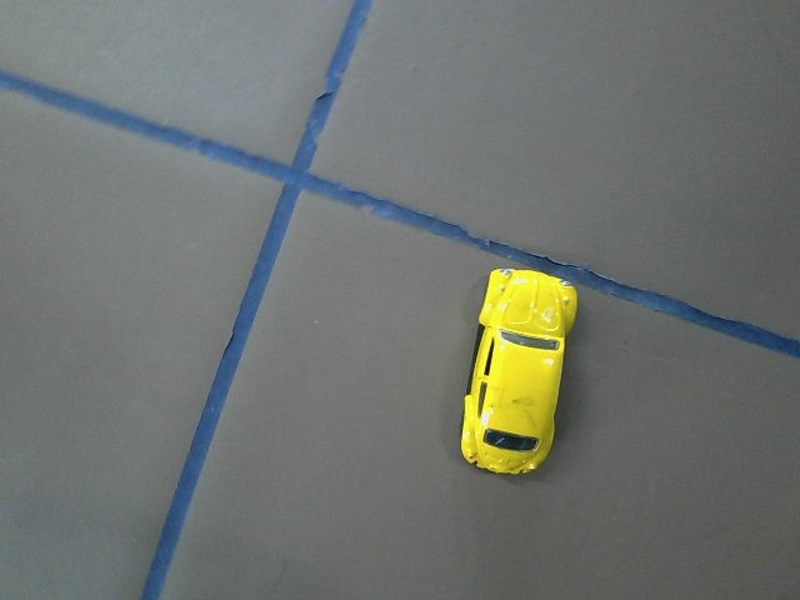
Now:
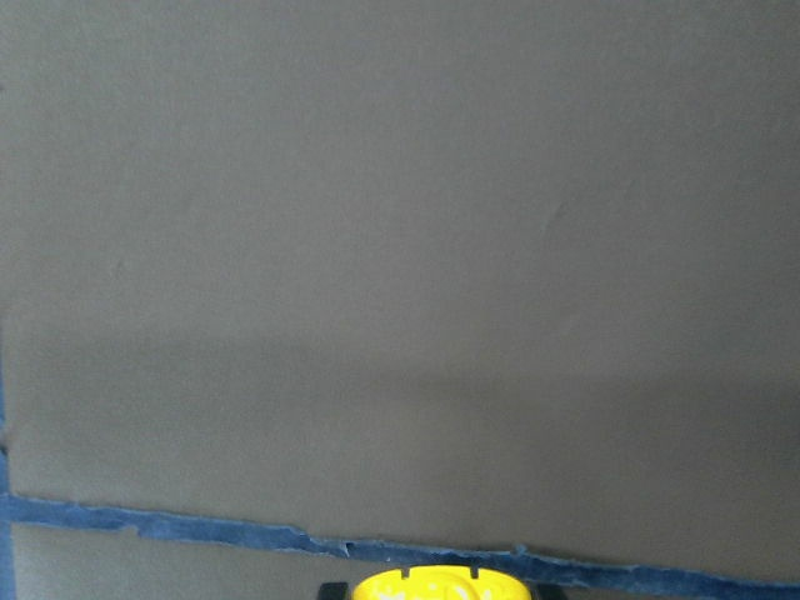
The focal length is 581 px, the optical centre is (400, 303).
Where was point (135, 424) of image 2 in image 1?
[392, 149]
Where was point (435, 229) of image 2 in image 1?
[575, 85]
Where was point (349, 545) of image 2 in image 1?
[490, 242]
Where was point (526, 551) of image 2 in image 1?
[587, 267]
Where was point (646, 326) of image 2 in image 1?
[670, 156]
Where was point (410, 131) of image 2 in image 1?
[573, 38]
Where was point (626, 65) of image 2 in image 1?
[678, 33]
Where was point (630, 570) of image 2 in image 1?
[642, 291]
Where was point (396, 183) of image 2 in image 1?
[561, 59]
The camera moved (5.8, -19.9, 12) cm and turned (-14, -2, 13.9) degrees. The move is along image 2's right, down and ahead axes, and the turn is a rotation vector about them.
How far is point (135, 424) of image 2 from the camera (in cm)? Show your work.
In image 1: (392, 149)
Lens distortion: small
Corrected for the turn = (392, 149) rotated by (14, 2, -13.9) degrees = (354, -10)
Disparity in y = -10 - 424 = -434 px
Pixels from centre = -10 - 303 = -313 px
Depth = (focal length * move down - pixels from centre * move ahead) / disparity = (581 * (-19.9) - (-313) * 12) / (-434) = (-11561.9 - (-3756)) / (-434) = -7805.9 / (-434) = 18.0 cm
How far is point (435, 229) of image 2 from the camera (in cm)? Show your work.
In image 1: (575, 85)
Lens distortion: small
Corrected for the turn = (575, 85) rotated by (14, 2, -13.9) degrees = (539, -147)
Disparity in y = -147 - 229 = -376 px
Pixels from centre = -147 - 303 = -450 px
Depth = (focal length * move down - pixels from centre * move ahead) / disparity = (581 * (-19.9) - (-450) * 12) / (-376) = (-11561.9 - (-5400)) / (-376) = -6161.9 / (-376) = 16.4 cm
